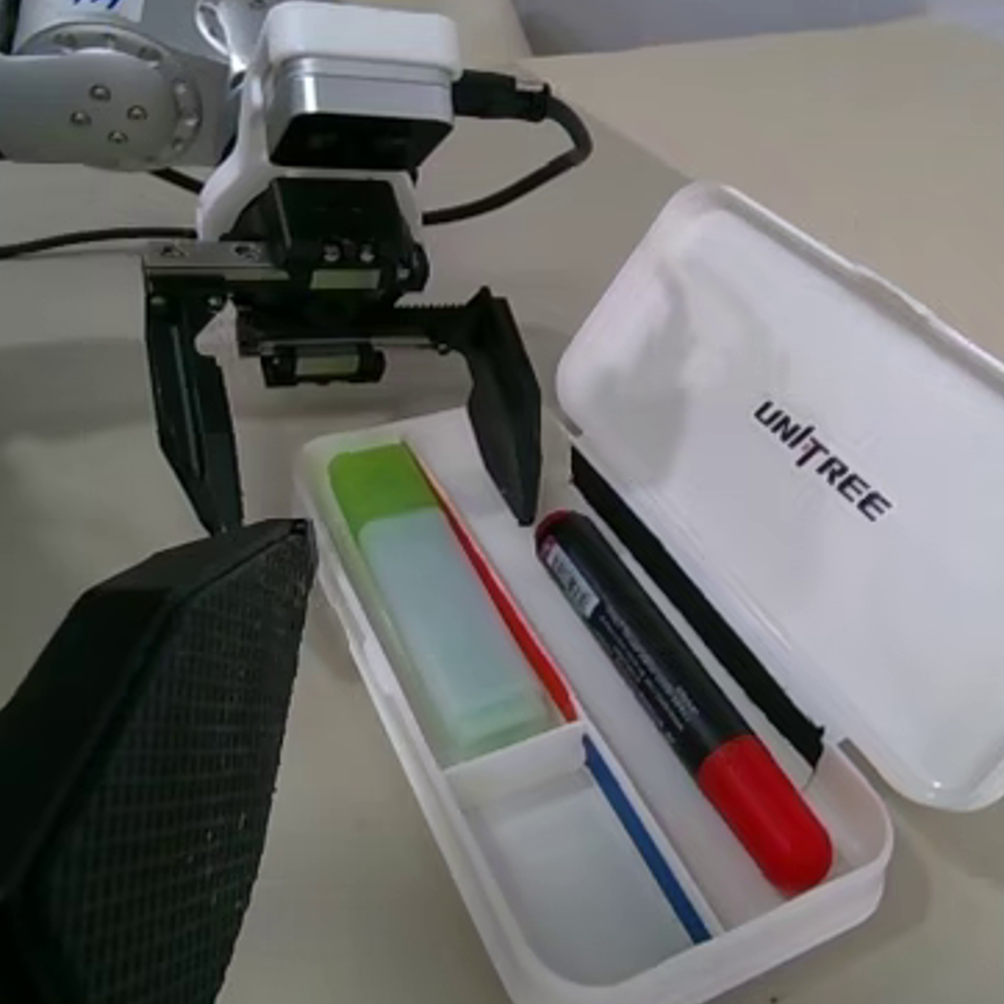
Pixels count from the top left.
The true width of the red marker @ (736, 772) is 0.017 m.
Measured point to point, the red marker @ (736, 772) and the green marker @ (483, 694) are 0.070 m apart.
